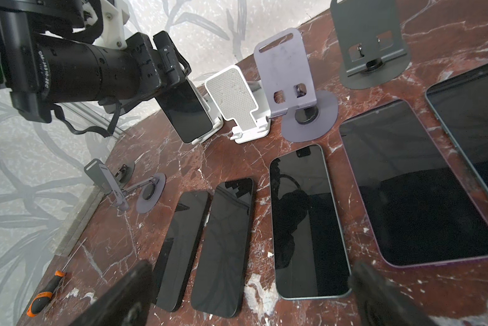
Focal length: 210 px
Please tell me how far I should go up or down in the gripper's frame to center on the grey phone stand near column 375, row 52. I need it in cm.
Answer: up by 7.1
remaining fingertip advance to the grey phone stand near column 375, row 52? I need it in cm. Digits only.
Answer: 19.6
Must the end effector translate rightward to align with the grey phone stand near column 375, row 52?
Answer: Yep
